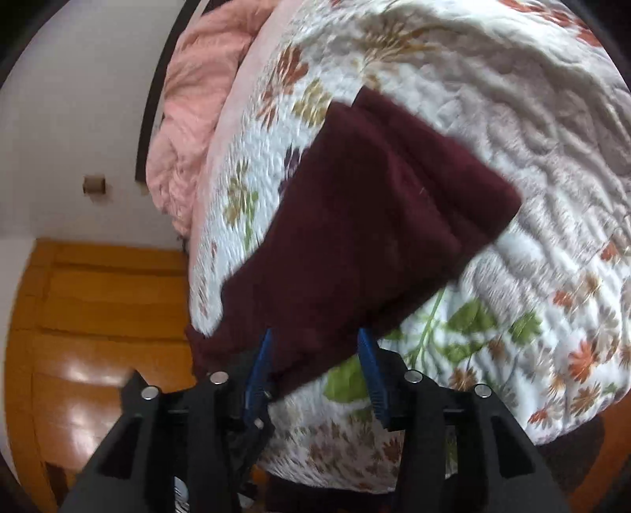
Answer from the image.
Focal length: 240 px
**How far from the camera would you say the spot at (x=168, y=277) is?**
Approximately 2.155 m

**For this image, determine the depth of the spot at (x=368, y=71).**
Approximately 0.139 m

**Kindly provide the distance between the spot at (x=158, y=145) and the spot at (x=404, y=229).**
Approximately 1.502 m

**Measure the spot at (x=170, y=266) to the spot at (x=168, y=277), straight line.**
Approximately 0.149 m

